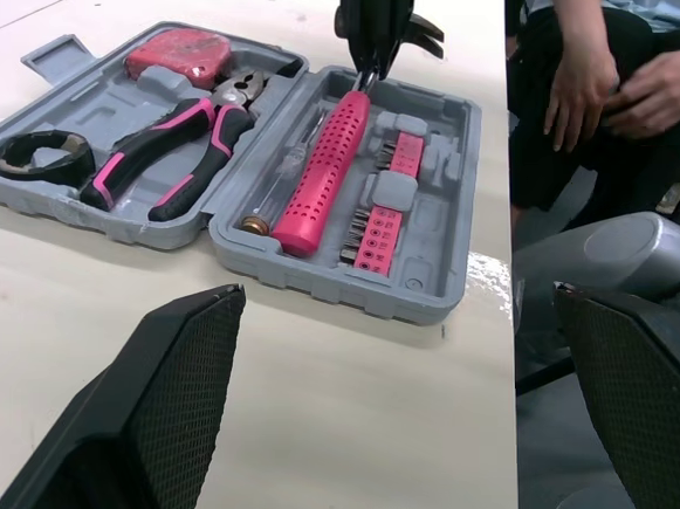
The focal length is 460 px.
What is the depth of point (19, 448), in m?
0.161
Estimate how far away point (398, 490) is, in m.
0.169
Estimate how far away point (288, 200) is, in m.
0.244
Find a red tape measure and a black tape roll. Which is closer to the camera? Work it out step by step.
Red tape measure: at (179, 55), depth ≈ 31.6 cm
Black tape roll: at (36, 155), depth ≈ 24.5 cm
Comparison: 24.5 < 31.6
Answer: black tape roll
